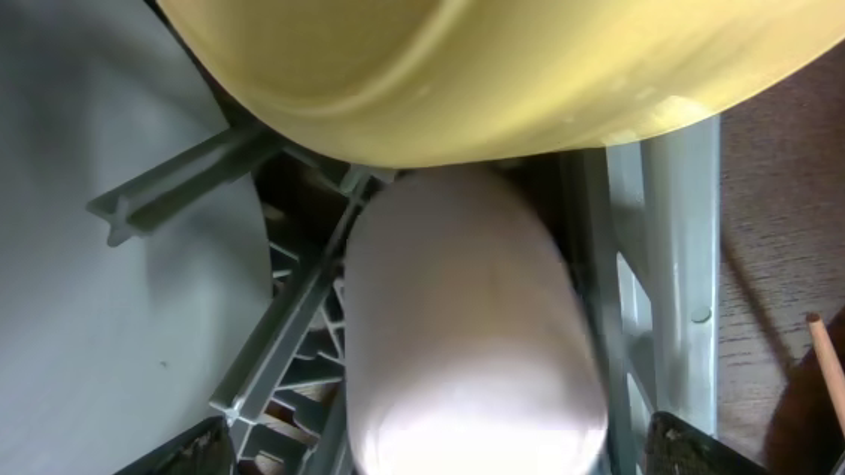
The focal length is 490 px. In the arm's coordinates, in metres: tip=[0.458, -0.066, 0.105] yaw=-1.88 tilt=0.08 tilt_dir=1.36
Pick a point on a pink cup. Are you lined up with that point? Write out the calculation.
Pink cup: pixel (465, 344)
Going straight down, the gripper lands at: (441, 418)
Gap right in the image ≈ 0.004 m
Gap up in the image ≈ 0.014 m
Image right, in the arm's axes = (cos(yaw), sin(yaw)) = (cos(-1.88), sin(-1.88)) = (-0.304, -0.953)
Image up, in the arm's axes = (-sin(yaw), cos(yaw)) = (0.953, -0.304)
Move = gap right × image right + gap up × image up = 0.004 × (-0.304, -0.953) + 0.014 × (0.953, -0.304) = (0.012, -0.008) m
Goal = tip + move = (0.458, -0.066) + (0.012, -0.008) = (0.470, -0.074) m
Length of the move = √(0.012² + (-0.008)²) = 0.014 m
Lined up (within 0.02 m)? 0.014 < 0.02, so yes
